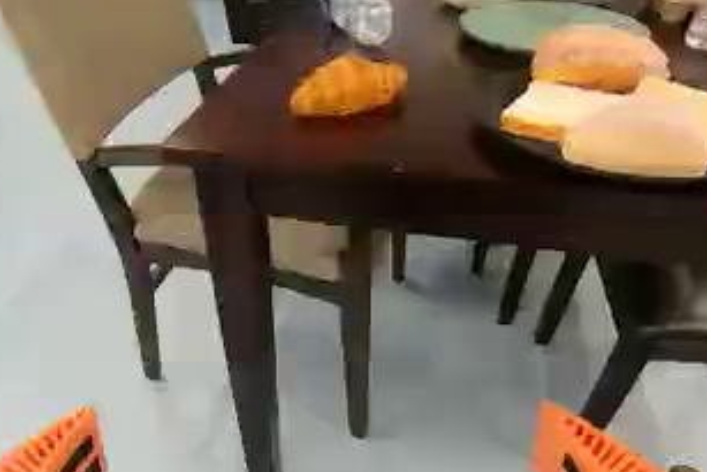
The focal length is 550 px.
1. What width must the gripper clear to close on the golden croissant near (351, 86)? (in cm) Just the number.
6.2
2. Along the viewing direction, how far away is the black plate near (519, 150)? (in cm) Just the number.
51.4
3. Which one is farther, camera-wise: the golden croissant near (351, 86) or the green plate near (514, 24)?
green plate
